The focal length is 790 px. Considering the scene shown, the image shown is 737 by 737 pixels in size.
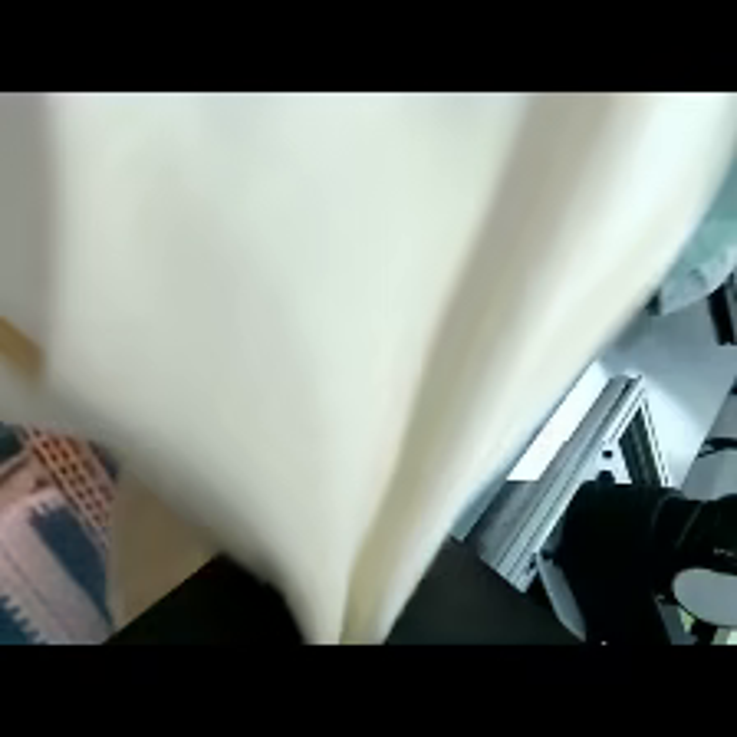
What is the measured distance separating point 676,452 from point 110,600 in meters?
0.662

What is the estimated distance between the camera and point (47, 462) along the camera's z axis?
1.119ft

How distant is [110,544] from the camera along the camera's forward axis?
1.211ft

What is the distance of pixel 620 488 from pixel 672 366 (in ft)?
0.861

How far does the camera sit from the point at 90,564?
364 millimetres

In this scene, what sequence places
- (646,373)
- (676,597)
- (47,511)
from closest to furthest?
(47,511) < (676,597) < (646,373)

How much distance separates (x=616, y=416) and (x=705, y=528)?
0.495 feet

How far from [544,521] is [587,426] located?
0.118 metres

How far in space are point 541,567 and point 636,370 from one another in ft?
0.844

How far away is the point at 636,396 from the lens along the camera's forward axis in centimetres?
73.1

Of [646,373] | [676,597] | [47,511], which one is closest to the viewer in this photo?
[47,511]

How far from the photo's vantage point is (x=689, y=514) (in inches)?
23.21

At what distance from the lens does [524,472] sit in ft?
2.056

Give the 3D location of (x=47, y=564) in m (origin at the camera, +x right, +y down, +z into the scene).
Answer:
(-0.130, 0.081, 0.348)

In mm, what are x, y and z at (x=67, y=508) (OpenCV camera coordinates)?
(-123, 57, 351)

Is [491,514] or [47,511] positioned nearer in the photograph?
[47,511]

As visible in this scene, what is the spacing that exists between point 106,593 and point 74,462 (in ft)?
0.223

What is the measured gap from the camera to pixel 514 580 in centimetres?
58.2

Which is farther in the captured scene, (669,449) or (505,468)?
(669,449)

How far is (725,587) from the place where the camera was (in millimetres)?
549

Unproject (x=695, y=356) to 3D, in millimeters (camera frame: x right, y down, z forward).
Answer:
(398, -27, 892)

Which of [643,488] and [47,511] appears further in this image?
[643,488]

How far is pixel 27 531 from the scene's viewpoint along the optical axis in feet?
1.111
